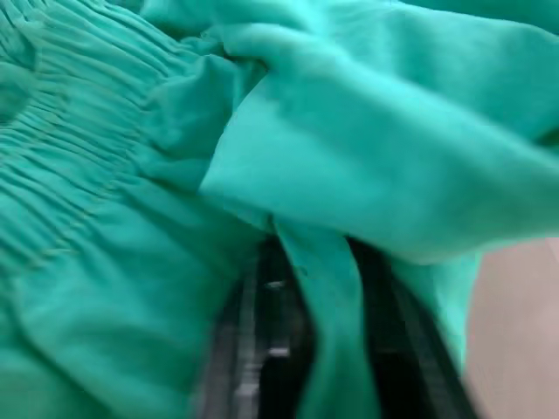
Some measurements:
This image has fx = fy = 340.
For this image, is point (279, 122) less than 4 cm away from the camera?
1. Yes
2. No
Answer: 2
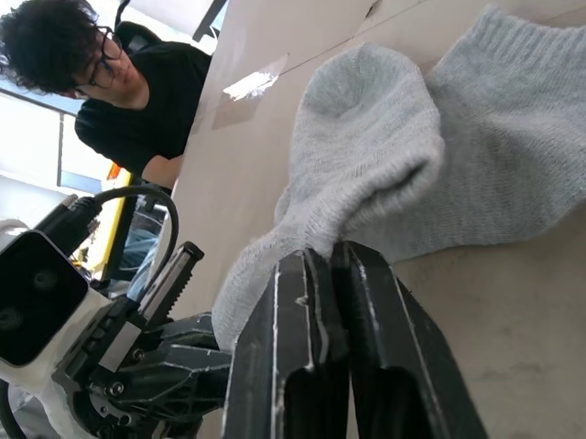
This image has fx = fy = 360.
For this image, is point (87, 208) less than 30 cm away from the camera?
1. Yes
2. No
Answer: 1
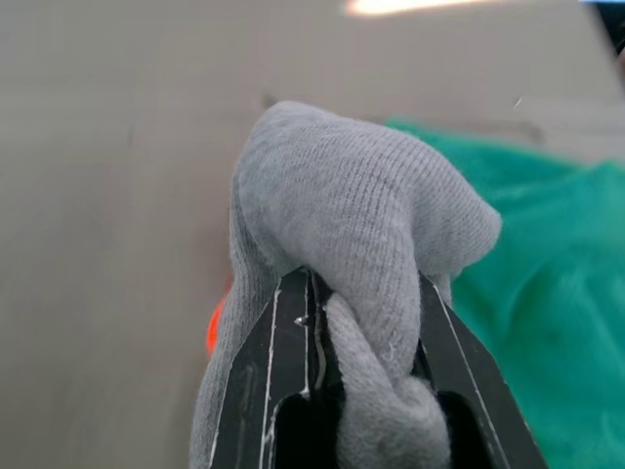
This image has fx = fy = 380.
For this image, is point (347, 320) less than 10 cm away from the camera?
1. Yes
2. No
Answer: 1
